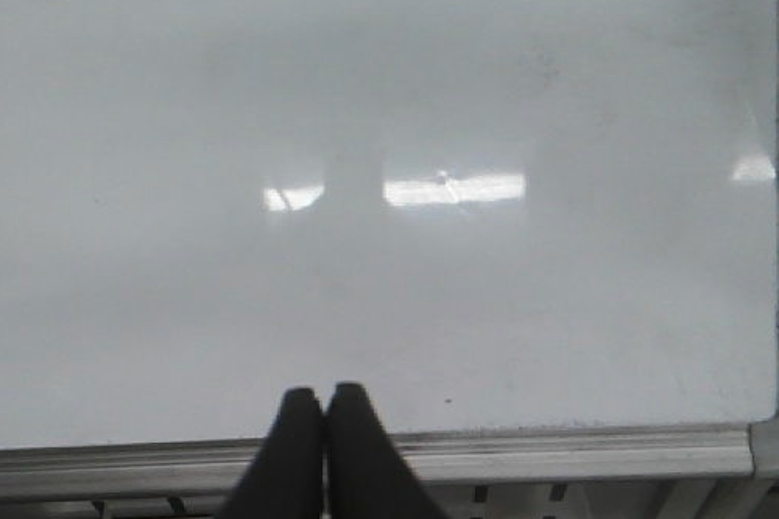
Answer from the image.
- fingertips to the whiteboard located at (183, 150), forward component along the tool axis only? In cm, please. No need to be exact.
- 17 cm.
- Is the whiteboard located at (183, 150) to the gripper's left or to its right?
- Left.
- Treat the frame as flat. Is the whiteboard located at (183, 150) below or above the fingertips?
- Above.
